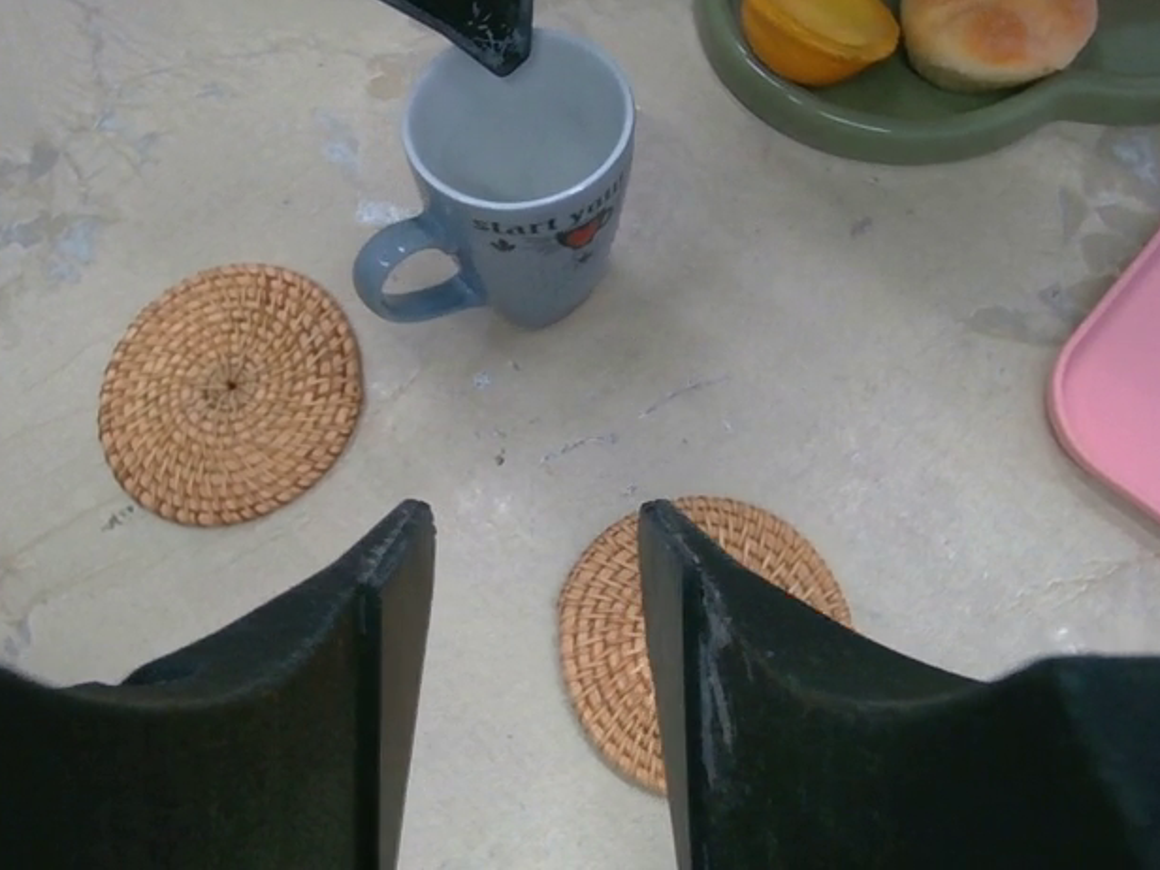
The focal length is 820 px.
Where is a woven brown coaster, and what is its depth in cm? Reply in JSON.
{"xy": [232, 381], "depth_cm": 31.9}
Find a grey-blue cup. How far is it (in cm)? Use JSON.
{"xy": [520, 140], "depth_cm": 27.6}
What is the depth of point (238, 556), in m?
0.304
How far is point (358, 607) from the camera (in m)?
0.096
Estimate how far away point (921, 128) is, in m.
0.305
